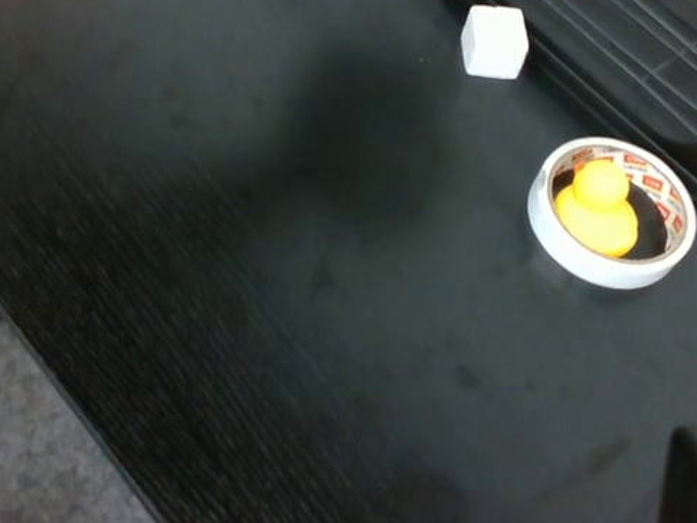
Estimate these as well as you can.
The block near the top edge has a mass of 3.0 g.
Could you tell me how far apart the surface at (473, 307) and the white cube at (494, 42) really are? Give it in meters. 0.179 m
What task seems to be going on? Sorting or moving small objects
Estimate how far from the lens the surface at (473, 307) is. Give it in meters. 0.476 m
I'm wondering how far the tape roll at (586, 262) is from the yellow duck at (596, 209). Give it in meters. 0.031 m
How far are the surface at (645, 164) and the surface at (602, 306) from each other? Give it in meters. 0.101 m
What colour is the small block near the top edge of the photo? White
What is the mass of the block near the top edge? 3.0 g
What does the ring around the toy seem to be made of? Tape wound on a cardboard core
